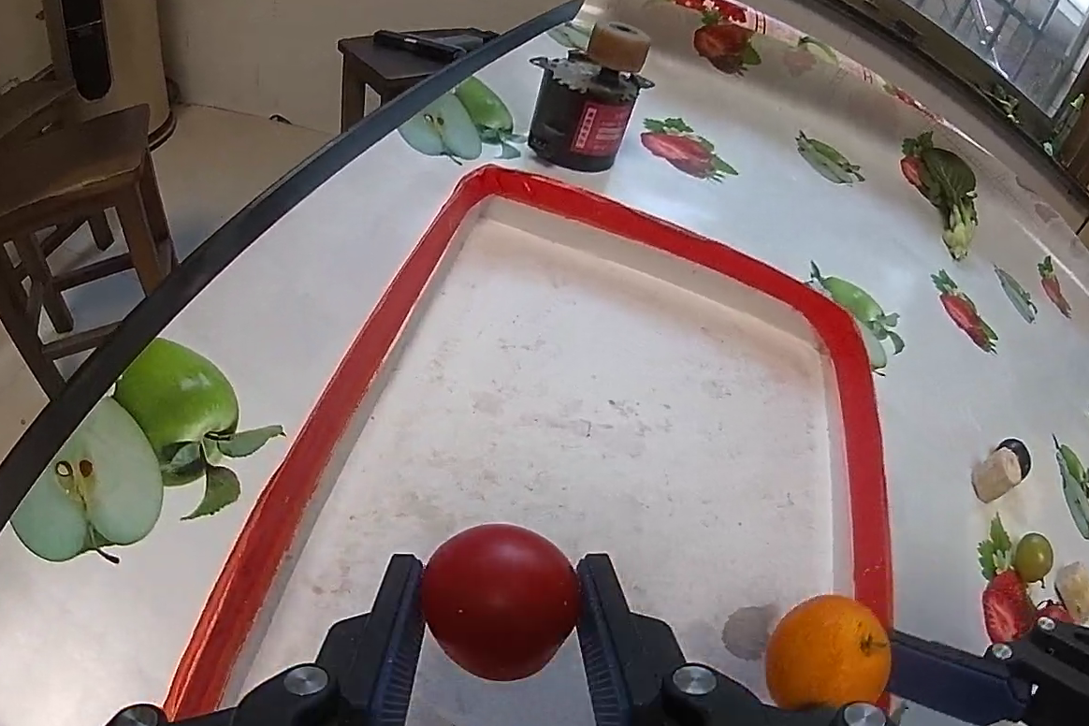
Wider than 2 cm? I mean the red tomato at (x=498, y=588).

yes

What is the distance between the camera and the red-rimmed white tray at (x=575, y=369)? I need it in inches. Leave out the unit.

9.1

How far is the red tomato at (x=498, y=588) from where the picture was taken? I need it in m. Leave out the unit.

0.105

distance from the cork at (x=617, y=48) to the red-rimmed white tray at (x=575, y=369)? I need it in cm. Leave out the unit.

18.8

